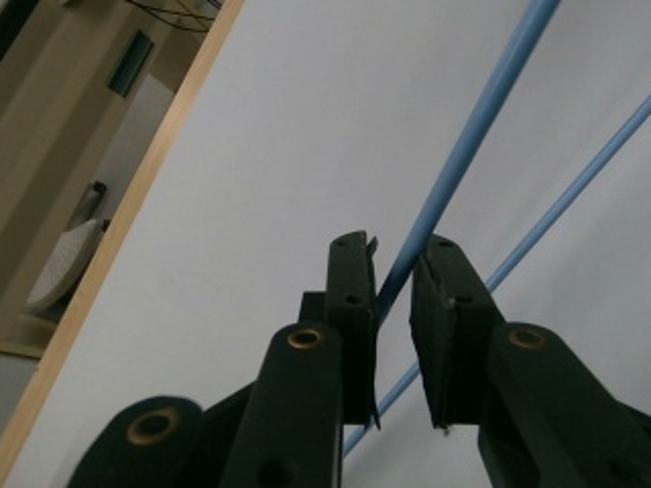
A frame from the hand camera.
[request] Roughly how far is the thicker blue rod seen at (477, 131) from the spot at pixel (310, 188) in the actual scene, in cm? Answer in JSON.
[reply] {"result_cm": 20.0}
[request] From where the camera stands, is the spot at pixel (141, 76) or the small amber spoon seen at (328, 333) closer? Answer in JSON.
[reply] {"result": null}
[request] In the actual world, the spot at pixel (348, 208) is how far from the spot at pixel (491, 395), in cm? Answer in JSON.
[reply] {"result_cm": 18.3}
